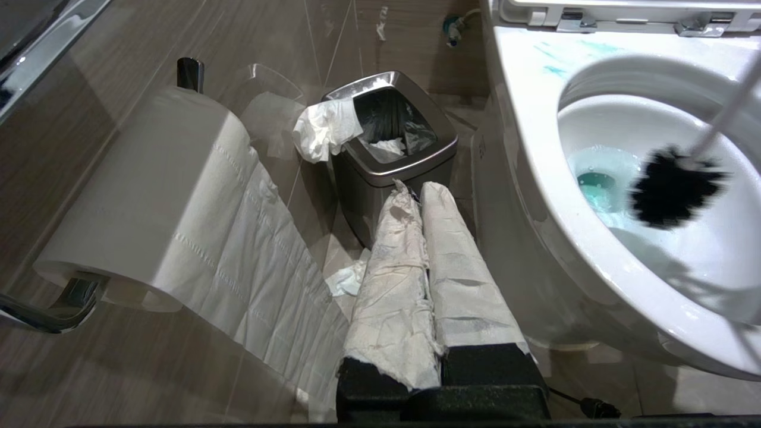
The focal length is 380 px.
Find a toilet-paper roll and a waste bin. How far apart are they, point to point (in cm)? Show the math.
Toilet-paper roll: at (178, 226), depth: about 17.7 cm
Waste bin: at (402, 119), depth: about 72.8 cm
Gap across the image: about 23.8 cm
Depth gap = 72.8 - 17.7 = 55.1 cm
Total distance = sqrt(gap across the image^2 + depth gap^2) = sqrt(23.8^2 + 55.1^2) = 60.0 cm
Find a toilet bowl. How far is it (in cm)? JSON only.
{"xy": [603, 97], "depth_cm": 57.2}
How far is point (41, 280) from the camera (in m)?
0.209
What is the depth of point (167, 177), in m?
0.180
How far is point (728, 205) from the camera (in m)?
0.497
